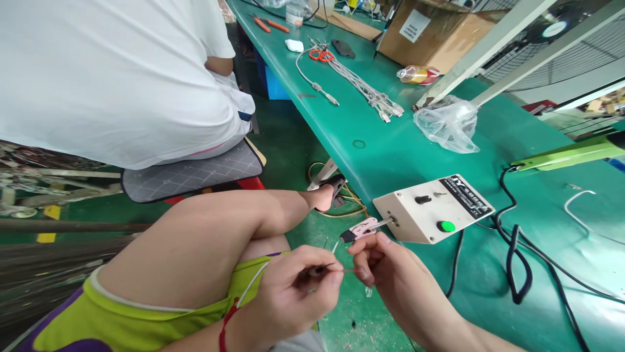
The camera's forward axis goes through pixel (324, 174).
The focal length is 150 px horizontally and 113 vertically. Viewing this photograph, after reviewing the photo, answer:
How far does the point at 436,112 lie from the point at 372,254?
51.2 centimetres

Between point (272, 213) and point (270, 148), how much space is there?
3.614 feet

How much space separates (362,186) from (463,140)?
343mm

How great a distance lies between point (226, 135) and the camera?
428 mm

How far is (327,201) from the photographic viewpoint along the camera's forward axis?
2.174ft

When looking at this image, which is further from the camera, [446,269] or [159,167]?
[159,167]

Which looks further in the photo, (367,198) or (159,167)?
(159,167)

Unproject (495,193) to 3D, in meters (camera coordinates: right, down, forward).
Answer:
(0.429, 0.062, 0.382)

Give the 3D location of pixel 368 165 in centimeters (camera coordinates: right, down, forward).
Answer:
(8.9, -2.4, 30.8)

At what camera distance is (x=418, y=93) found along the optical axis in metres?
0.63

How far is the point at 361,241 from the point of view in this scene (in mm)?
196

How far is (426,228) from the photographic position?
0.19 m

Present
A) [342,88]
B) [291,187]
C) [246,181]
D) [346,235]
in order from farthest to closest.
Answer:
[291,187]
[246,181]
[342,88]
[346,235]

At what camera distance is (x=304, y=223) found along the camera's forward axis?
0.96 meters

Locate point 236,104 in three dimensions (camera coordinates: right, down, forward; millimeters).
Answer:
(-270, -288, 470)

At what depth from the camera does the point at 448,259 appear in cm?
24.1

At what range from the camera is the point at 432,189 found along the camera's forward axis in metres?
0.23

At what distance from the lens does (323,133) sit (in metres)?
0.33

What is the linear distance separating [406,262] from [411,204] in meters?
0.09

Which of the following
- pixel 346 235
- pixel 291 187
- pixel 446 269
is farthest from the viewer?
pixel 291 187

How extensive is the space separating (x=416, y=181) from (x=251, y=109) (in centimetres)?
56.6

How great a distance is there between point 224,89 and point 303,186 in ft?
2.68

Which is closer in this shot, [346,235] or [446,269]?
[346,235]
